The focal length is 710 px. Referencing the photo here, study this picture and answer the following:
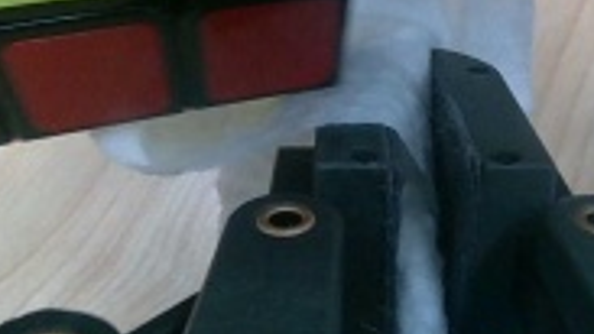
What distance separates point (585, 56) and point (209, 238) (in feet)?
0.391

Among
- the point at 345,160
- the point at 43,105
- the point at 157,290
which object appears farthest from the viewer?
the point at 157,290

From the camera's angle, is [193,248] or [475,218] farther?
[193,248]

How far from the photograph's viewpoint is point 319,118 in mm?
101

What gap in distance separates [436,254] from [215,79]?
0.045 meters

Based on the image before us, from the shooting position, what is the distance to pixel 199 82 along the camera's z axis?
68 millimetres

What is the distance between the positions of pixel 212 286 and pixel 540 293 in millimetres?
38

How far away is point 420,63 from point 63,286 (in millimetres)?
116

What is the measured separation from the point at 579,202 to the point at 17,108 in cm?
6.1

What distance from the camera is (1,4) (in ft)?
0.177

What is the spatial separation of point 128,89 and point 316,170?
0.091 feet

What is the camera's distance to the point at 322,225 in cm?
7.9

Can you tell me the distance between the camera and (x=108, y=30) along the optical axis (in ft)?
0.195

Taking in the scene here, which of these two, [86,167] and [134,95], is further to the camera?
[86,167]

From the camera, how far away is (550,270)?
3.02 inches

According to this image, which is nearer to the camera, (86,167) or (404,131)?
(404,131)

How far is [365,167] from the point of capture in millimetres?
85

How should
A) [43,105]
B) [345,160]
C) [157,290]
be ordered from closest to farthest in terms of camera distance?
1. [43,105]
2. [345,160]
3. [157,290]

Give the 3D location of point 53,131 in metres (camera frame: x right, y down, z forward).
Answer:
(-0.023, -0.004, 0.069)

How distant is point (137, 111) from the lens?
0.069 metres

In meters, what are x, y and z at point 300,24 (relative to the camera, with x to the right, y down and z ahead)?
(0.000, -0.013, 0.065)

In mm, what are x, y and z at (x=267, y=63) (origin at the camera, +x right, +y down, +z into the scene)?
(-3, -10, 68)

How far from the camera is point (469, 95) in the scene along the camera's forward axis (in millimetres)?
97
